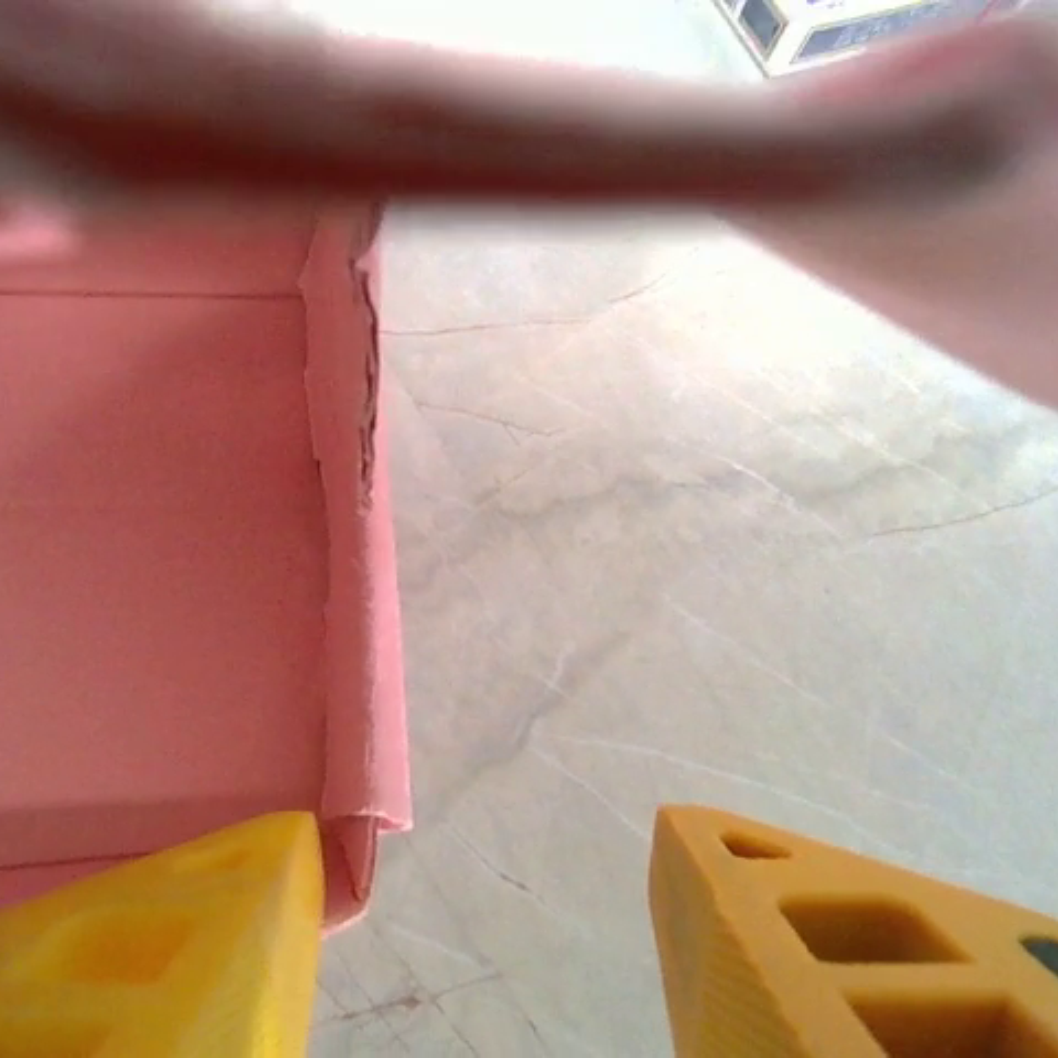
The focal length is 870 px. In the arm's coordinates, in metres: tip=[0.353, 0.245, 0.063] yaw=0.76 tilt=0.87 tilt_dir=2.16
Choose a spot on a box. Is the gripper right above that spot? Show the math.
Box: at (87, 574)
Spot straight below the gripper: (425, 869)
Error right in the picture ≈ -0.058 m
Error up in the picture ≈ 0.045 m
Picture right, in the arm's axes = (cos(yaw), sin(yaw)) = (cos(0.76), sin(0.76)) = (0.725, 0.689)
Picture up, in the arm's axes = (-sin(yaw), cos(yaw)) = (-0.689, 0.725)
Move = error right * picture right + error up * picture up = -0.058 * (0.725, 0.689) + 0.045 * (-0.689, 0.725) = (-0.073, -0.007) m
Target = tip + move = (0.353, 0.245) + (-0.073, -0.007) = (0.280, 0.238) m
Length of the move = sqrt((-0.073)^2 + (-0.007)^2) = 0.073 m
Lined up (within 0.02 m)? 0.073 >= 0.02, so no
